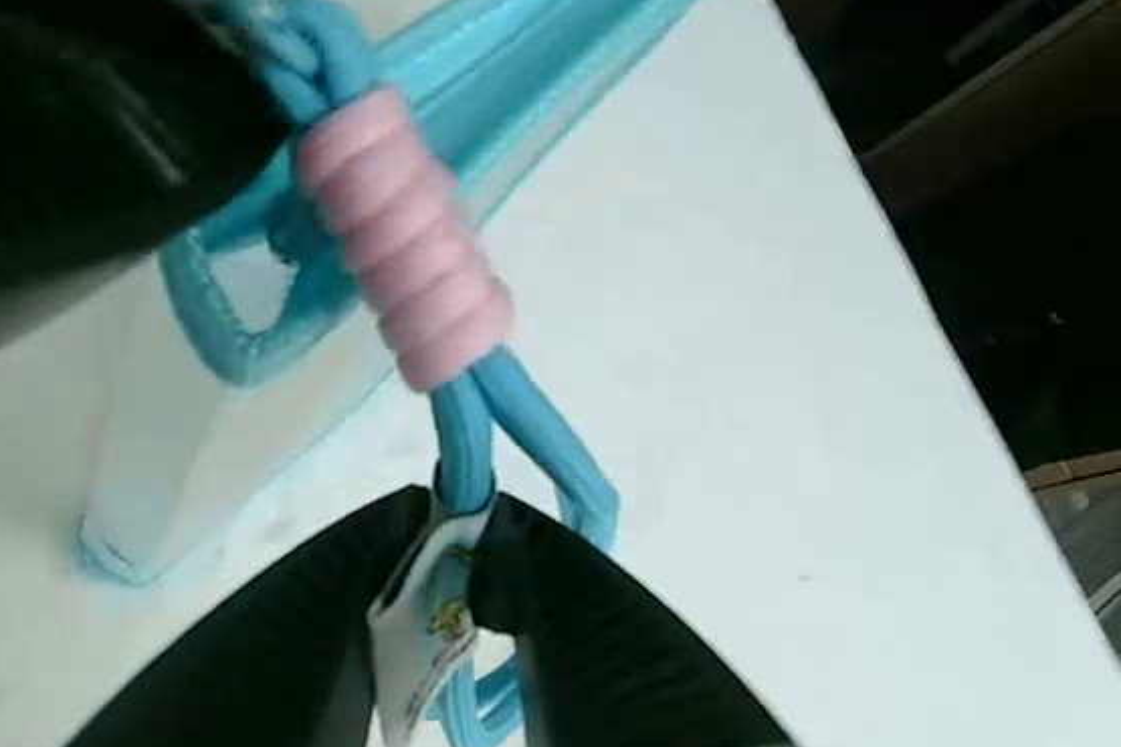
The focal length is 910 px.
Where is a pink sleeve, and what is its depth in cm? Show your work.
Pixel: (404, 259)
Endpoints: (339, 111), (470, 361)
Span in the image = sqrt((470 - 339)^2 + (361 - 111)^2) = 282 px
Actual span: about 3.5 cm
Distance = focal length * actual span / span in the image = 910 * 3.5 / 282 = 11.3 cm
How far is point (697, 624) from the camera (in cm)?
34.6
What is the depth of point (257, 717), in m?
0.088
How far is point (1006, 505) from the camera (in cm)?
43.4
